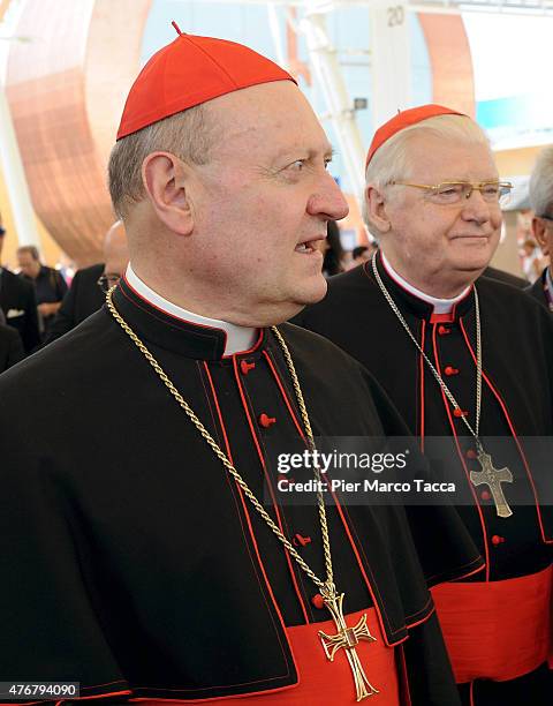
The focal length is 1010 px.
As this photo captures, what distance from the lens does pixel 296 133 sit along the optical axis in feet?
5.63

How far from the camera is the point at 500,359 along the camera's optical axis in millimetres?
2678

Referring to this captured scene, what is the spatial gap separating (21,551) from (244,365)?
0.52m

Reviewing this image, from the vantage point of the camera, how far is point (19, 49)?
14.9m

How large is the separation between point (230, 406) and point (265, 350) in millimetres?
149

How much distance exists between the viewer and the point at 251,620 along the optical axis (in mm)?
1636

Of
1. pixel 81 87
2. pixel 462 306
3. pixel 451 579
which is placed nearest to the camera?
pixel 451 579

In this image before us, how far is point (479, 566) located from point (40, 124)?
14.4 metres

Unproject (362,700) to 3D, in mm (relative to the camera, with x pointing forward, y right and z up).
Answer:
(1704, 145, -587)

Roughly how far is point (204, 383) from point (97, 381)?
19 centimetres

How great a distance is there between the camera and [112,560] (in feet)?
5.25

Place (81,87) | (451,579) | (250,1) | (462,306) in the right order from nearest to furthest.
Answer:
1. (451,579)
2. (462,306)
3. (250,1)
4. (81,87)

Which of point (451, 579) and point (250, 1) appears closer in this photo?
point (451, 579)

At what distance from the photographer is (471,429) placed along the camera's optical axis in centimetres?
257

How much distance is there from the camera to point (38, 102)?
1521 centimetres

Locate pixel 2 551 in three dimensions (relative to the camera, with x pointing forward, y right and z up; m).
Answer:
(1.57, -0.43, -0.31)

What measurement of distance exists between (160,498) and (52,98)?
46.6 feet

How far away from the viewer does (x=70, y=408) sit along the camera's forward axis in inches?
66.1

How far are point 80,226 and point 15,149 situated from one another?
1.90m

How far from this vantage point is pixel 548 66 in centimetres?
1238

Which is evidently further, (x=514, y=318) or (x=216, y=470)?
(x=514, y=318)

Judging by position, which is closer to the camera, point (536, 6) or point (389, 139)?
point (389, 139)

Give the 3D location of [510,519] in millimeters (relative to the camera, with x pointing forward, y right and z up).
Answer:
(2498, 581, -413)
